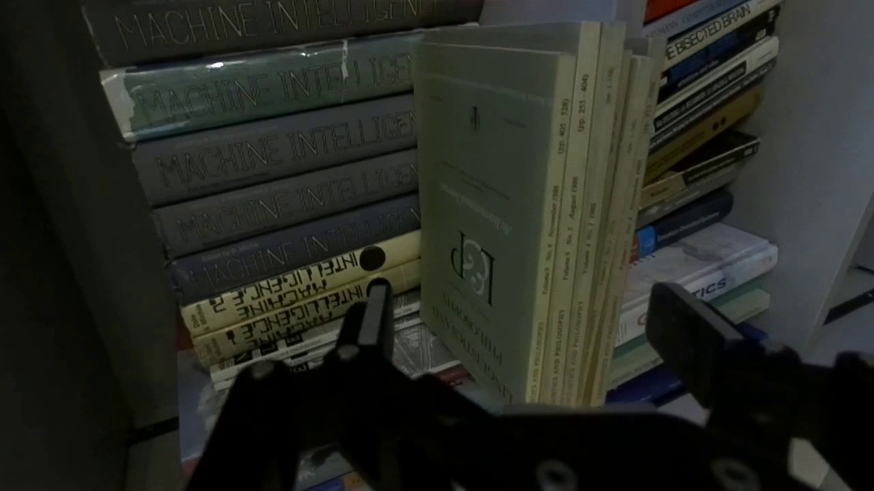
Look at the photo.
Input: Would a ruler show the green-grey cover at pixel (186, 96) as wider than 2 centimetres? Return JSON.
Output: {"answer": true}
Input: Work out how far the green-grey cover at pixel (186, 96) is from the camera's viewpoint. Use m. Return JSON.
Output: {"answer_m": 0.291}
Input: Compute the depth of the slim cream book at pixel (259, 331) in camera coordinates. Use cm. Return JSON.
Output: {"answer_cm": 38.3}
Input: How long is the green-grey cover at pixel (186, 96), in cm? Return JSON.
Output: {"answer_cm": 19.3}
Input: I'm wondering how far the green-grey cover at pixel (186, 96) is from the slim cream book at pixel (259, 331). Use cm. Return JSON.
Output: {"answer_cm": 18.8}
